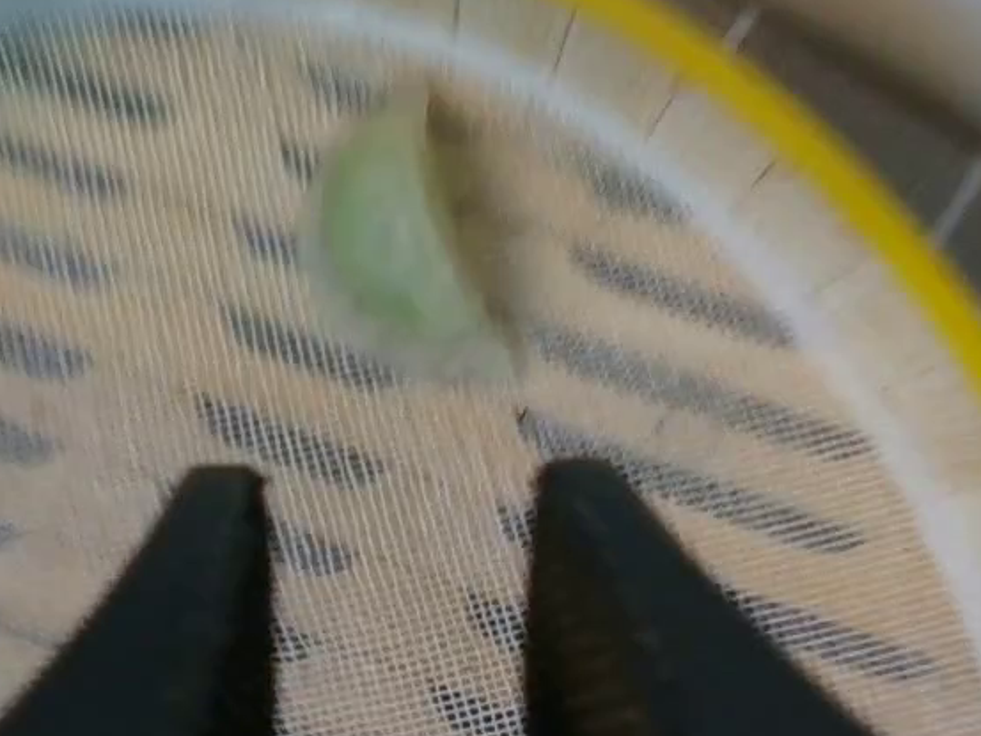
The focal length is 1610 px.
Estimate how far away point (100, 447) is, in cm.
26.7
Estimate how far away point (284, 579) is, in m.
0.26
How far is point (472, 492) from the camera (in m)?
0.26
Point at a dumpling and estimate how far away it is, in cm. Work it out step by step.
Position in the image: (391, 243)
Endpoints: (354, 130), (435, 378)
Span in the image = sqrt((435 - 354)^2 + (378 - 130)^2) = 261 px
True span: about 4.4 cm
Depth = focal length * true span / span in the image = 1610 * 4.4 / 261 = 27.1 cm
